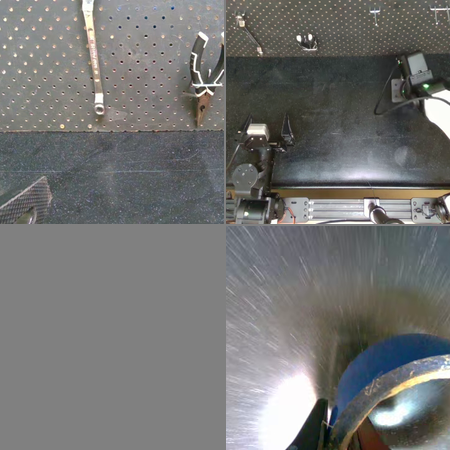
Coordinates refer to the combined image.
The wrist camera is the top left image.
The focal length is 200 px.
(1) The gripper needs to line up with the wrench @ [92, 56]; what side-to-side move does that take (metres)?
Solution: Left: 0.092 m.
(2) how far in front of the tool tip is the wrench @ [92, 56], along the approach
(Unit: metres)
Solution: ~0.239 m.
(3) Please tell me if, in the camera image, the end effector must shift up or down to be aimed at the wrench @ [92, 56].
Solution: Up.
